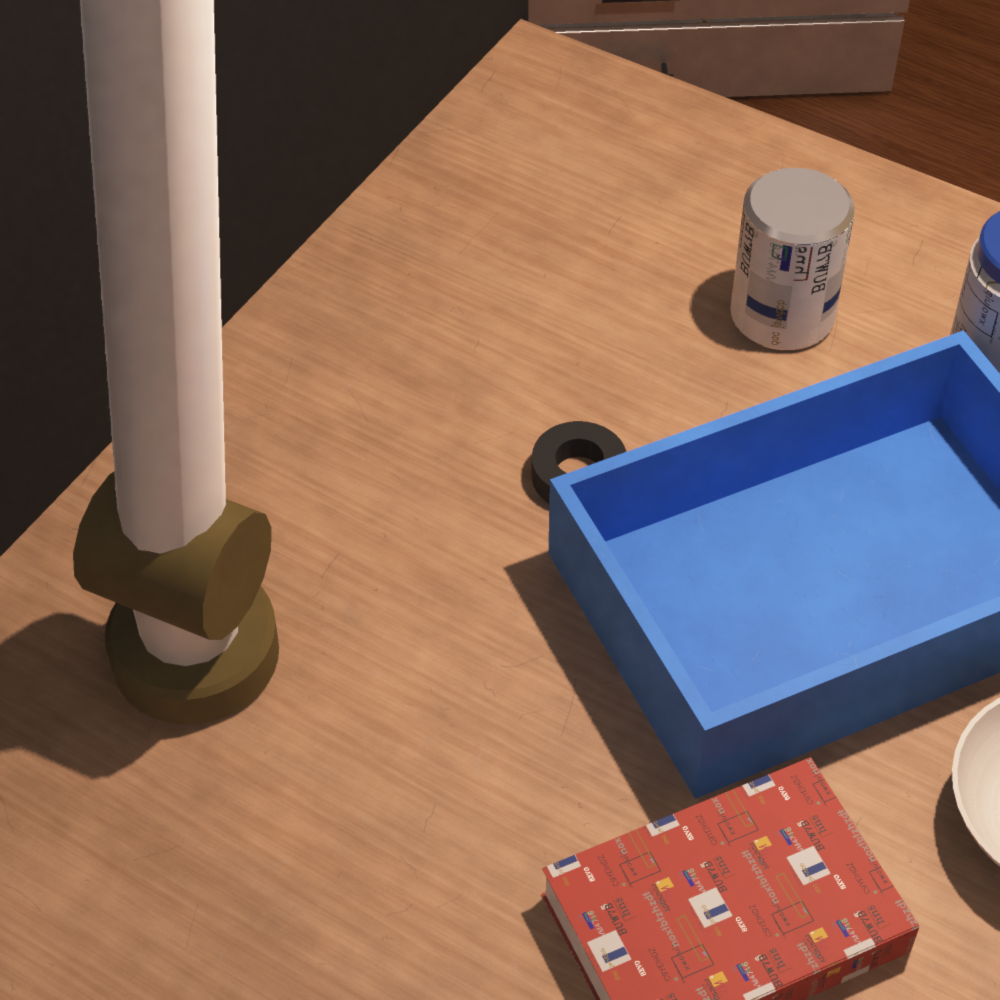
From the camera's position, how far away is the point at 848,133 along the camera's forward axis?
2874 mm

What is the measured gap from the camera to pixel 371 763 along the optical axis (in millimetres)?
1193

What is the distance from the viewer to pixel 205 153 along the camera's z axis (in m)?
0.964

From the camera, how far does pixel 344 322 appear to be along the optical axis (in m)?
1.421

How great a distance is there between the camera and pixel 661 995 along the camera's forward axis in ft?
3.499

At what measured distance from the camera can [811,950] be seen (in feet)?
3.552

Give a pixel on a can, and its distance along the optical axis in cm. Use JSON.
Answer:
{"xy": [791, 258], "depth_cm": 132.9}

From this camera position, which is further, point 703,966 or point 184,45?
point 703,966

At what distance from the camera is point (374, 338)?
141.1cm

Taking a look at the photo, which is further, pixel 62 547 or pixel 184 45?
pixel 62 547

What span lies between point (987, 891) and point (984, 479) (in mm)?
304

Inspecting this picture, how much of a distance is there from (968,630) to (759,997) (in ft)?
0.835

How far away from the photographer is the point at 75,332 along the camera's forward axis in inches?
49.53

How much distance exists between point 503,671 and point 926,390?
0.345 m

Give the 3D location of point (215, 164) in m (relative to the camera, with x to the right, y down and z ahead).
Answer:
(-0.140, -0.165, 0.983)

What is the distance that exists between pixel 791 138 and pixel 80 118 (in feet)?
1.974

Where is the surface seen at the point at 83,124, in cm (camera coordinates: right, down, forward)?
(-24.4, -22.0, 117.4)

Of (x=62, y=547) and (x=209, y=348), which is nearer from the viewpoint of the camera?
(x=209, y=348)
